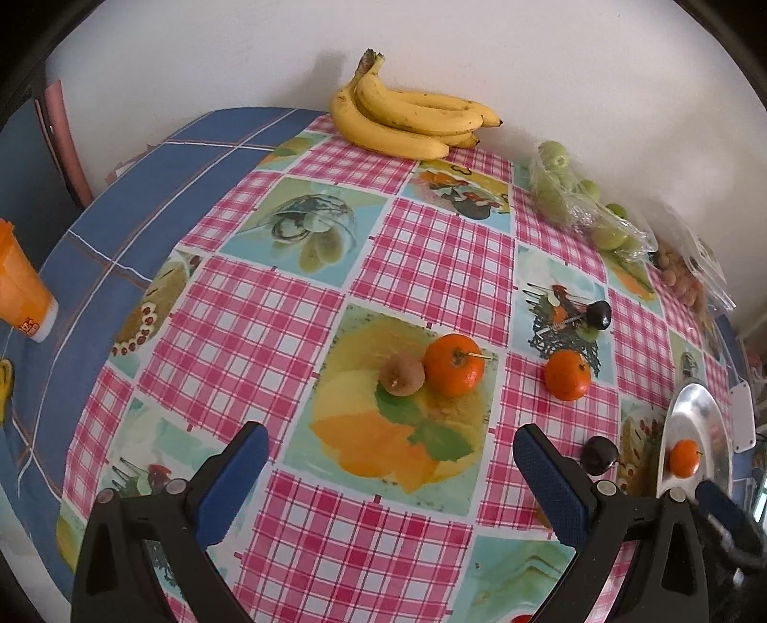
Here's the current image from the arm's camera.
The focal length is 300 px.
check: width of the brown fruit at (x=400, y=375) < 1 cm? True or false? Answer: False
